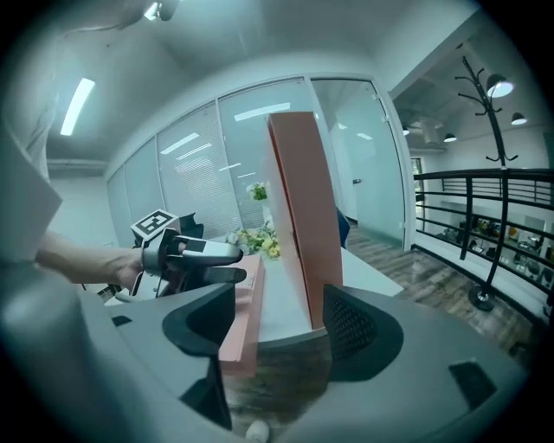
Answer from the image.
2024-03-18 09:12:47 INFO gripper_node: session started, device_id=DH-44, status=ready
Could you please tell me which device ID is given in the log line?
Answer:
The device ID given in the log line is DH-44.
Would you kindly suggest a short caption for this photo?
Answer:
Gripper reaching toward a box in an office
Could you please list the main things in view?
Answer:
Gripper, pinkish boxes, table, flowers, hand, coat stand, railing, glass walls, ceiling lights
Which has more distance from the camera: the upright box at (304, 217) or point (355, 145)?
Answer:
Point (355, 145) is the more distant one.
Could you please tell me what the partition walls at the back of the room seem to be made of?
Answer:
Glass panels with frames
